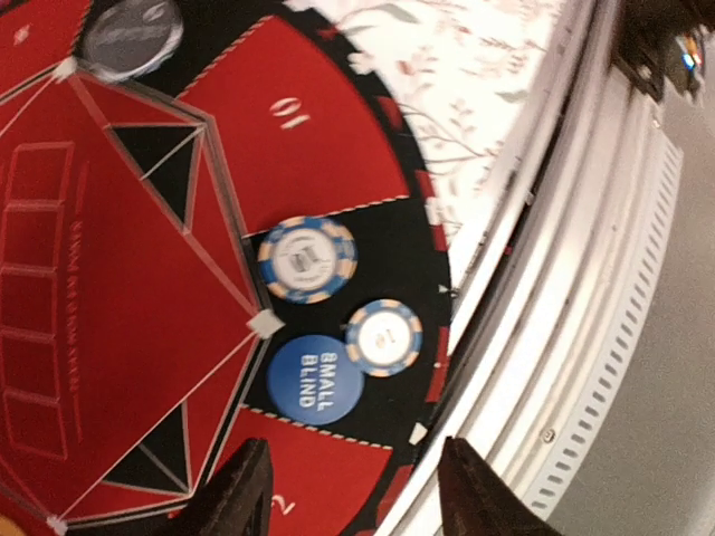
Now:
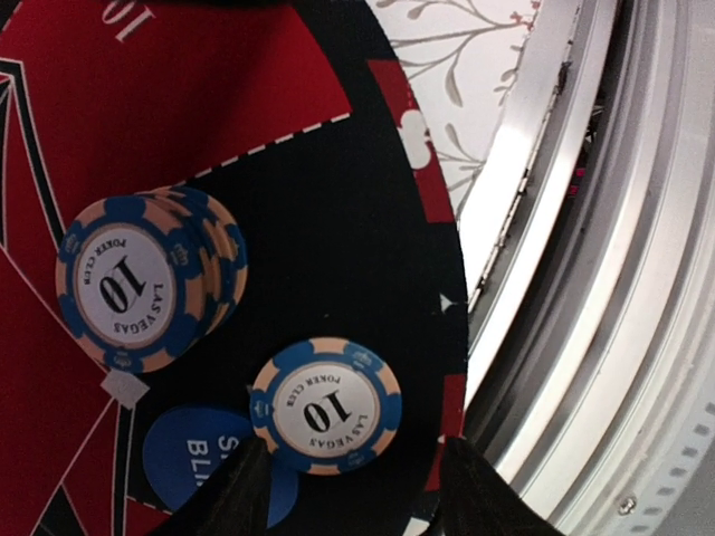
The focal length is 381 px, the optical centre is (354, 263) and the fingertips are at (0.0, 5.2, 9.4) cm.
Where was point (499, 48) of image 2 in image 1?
[478, 167]
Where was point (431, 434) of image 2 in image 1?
[432, 361]
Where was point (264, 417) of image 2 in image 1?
[353, 339]
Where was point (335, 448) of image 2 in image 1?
[387, 360]
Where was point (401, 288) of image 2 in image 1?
[422, 279]
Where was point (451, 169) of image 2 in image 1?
[448, 226]
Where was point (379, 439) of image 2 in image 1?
[409, 357]
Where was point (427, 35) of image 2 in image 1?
[442, 158]
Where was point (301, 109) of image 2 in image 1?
[384, 189]
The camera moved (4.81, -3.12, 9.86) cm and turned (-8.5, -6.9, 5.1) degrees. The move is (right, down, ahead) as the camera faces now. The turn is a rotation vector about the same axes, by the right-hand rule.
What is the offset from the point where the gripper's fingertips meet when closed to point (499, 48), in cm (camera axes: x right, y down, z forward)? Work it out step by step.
In image 1: (478, 167)
Lens distortion: too large to triangulate
Depth by eye ≈ 9.4 cm
Right of the camera ≈ 4.3 cm
Down from the camera ≈ -6.3 cm
From the fingertips = (right, down, depth) - fingertips = (4.3, -6.3, 9.4) - (0.0, 5.2, 9.4) = (4.3, -11.5, 0.0) cm
Between the fingers? no
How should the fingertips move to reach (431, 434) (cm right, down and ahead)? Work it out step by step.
In image 1: (432, 361)
Lens distortion: large, but it mostly cancels out here
With the camera's turn undone = (432, 361) rotated by (8.5, 6.9, -5.1) degrees = (485, 295)
Parallax in y = 295 - 434 = -139 px
Pixels from centre = 295 - 263 = 32 px
Depth = (focal length * move down - pixels from centre * move ahead) / parallax = (381 * (-3.12) - 32 * 9.86) / (-139) = (-1188.72 - 315.52) / (-139) = -1504.24 / (-139) = 10.8 cm
Right of the camera ≈ 2.4 cm
Down from the camera ≈ 5.3 cm
From the fingertips = (right, down, depth) - fingertips = (2.4, 5.3, 10.8) - (0.0, 5.2, 9.4) = (2.4, 0.1, 1.4) cm
Between the fingers? maybe
